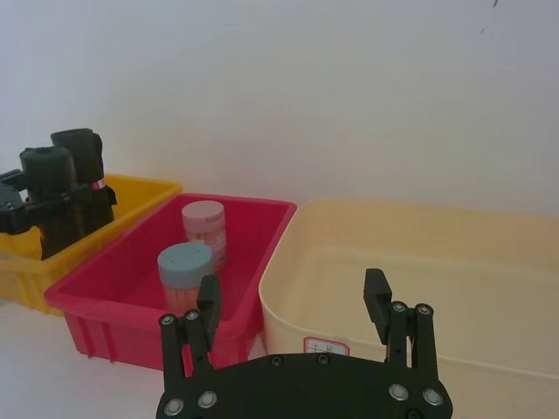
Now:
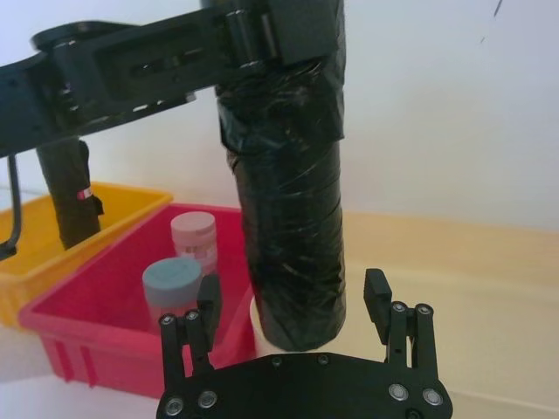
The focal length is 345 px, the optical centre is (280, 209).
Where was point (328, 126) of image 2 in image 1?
moved
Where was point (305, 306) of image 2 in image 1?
moved
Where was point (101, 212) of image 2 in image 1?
[115, 202]
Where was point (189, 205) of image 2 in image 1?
[198, 195]
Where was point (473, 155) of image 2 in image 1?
[474, 143]
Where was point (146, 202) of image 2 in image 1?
[157, 192]
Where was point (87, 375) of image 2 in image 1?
[108, 350]
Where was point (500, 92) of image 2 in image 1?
[501, 80]
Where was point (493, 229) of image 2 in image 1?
[492, 215]
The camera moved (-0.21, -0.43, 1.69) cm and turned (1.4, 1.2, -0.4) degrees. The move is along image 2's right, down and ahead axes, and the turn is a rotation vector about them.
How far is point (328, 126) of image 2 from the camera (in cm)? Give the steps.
Same point in image 1: it moved, so can't triangulate
Depth by eye ≈ 11.8 cm
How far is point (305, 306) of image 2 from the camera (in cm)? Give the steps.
Same point in image 1: it moved, so can't triangulate
Depth by eye ≈ 14.8 cm
